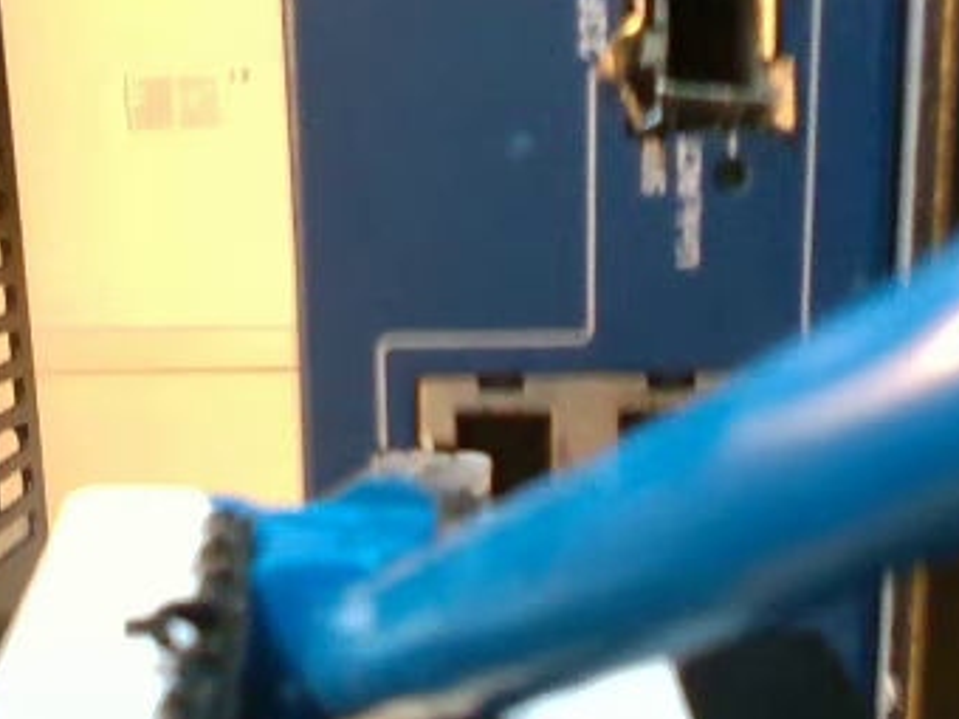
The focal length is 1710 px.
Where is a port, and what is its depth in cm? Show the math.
Position in the image: (692, 63)
Opposite edges: (623, 15), (775, 12)
Apparent size = √((775 − 623)² + (15 − 12)²) = 152 px
Real size ≈ 1.1 cm
Distance from the camera = focal length × real size / apparent size = 1710 × 1.1 / 152 = 12.4 cm
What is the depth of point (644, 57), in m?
0.13
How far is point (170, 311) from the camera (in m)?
3.10
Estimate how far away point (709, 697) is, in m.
0.09
